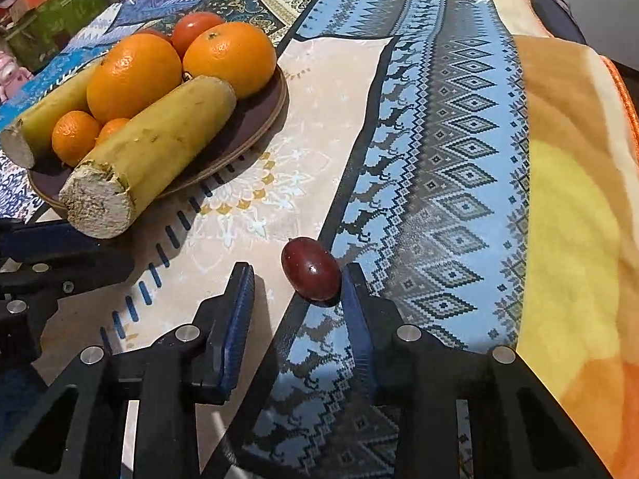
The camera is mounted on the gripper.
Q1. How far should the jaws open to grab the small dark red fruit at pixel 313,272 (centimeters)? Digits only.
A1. 1.9

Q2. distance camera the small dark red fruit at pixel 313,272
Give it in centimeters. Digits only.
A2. 11.5

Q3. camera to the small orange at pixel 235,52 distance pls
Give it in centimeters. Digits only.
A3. 17.8

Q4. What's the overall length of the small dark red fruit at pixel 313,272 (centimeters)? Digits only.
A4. 2.7

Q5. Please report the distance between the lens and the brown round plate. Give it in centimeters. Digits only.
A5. 18.4

